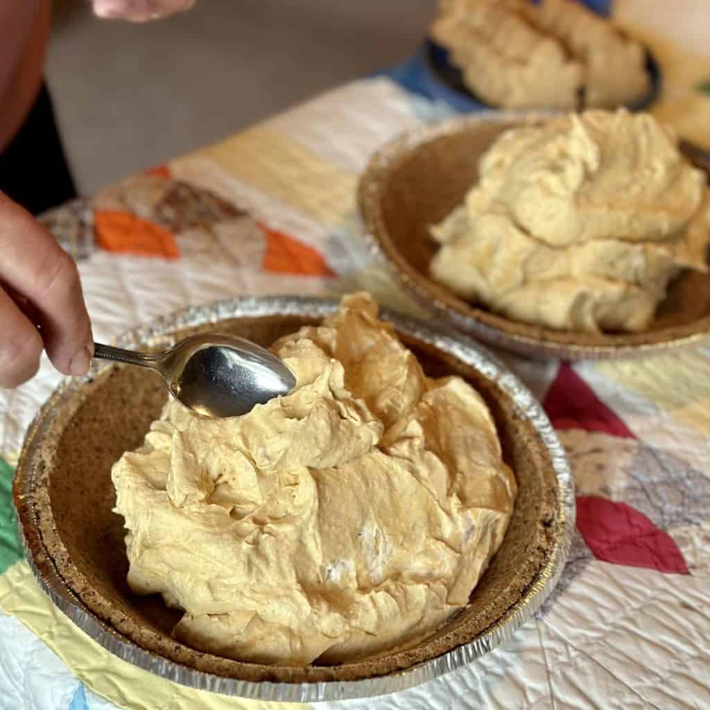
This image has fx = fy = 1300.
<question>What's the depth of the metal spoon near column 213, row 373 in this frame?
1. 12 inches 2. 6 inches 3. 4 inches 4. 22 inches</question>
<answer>4</answer>
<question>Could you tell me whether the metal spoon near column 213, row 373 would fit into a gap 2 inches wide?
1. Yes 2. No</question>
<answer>1</answer>
